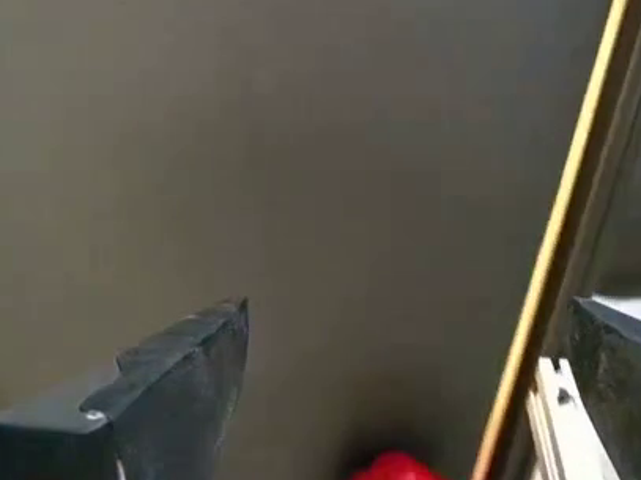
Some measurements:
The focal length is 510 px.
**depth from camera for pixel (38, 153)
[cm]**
Depth: 17.7 cm.

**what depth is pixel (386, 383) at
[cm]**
23.5 cm from the camera.

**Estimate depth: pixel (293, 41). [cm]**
Depth: 18.5 cm.

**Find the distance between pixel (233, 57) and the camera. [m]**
Close to 0.182 m.

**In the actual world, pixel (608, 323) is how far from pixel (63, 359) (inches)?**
Roughly 7.4 in in a straight line.

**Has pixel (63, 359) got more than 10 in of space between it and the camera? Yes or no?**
No

